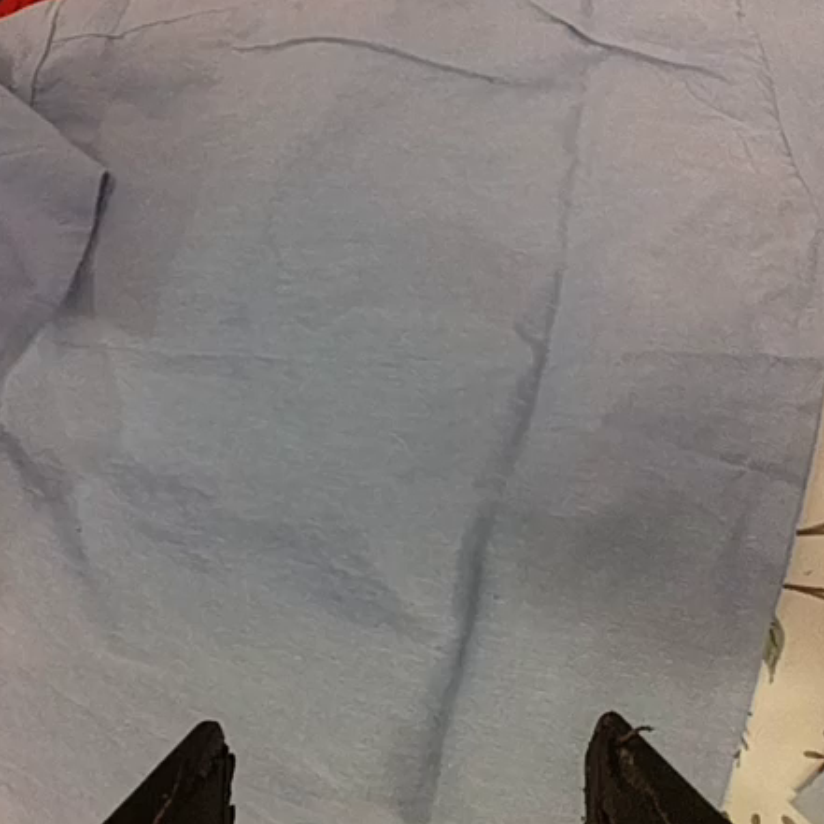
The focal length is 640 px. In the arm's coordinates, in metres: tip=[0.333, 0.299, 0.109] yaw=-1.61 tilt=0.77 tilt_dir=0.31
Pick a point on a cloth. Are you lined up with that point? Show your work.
Cloth: at (389, 460)
Going straight down, the gripper lands at: (510, 674)
Offset right in the image ≈ -0.037 m
Offset up in the image ≈ 0.072 m
Image right, in the arm's axes = (cos(yaw), sin(yaw)) = (cos(-1.61), sin(-1.61)) = (-0.039, -0.999)
Image up, in the arm's axes = (-sin(yaw), cos(yaw)) = (0.999, -0.039)
Move = offset right × image right + offset up × image up = -0.037 × (-0.039, -0.999) + 0.072 × (0.999, -0.039) = (0.073, 0.034) m
Target = tip + move = (0.333, 0.299) + (0.073, 0.034) = (0.406, 0.333) m
Distance to move = √(0.073² + 0.034²) = 0.081 m
Lined up (within 0.02 m)? 0.081 ≥ 0.02, so no
